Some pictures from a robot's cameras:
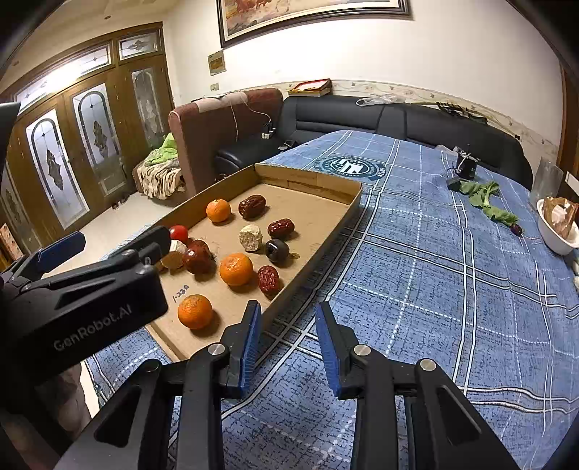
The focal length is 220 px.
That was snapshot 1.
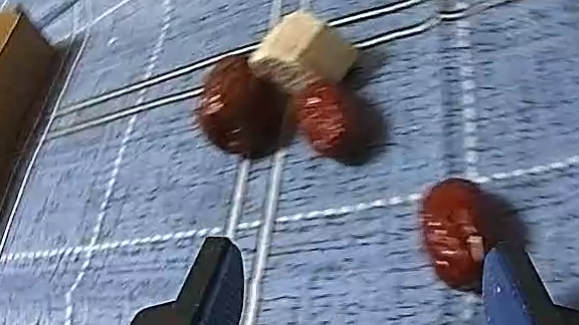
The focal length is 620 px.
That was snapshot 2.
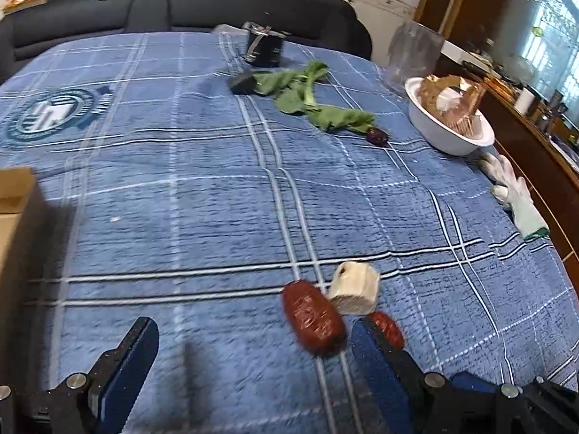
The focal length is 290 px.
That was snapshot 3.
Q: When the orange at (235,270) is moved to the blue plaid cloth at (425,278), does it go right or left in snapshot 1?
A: right
